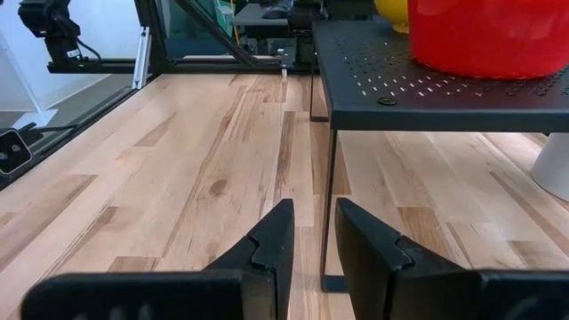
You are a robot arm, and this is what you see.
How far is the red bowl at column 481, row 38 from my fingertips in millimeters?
156
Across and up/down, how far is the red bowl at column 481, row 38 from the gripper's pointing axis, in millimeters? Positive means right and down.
[106, -65]
